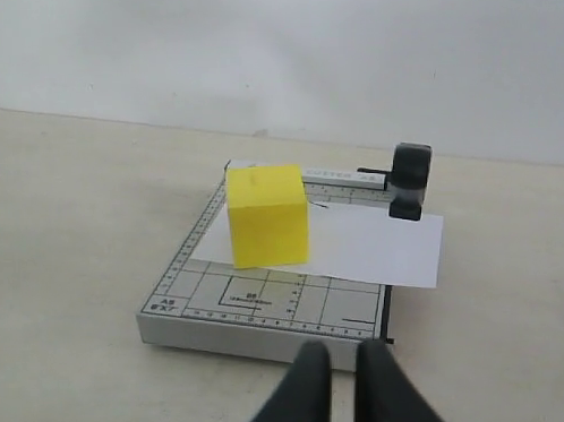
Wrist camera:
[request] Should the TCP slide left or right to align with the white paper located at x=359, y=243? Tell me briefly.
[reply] Right, no doubt.
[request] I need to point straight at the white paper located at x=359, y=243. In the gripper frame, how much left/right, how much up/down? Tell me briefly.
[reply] The gripper should go 1.6 cm right and 10.5 cm down.
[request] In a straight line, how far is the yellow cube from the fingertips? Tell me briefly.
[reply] Distance is 32.0 cm.
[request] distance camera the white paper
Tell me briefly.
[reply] The white paper sits about 47.8 cm away.
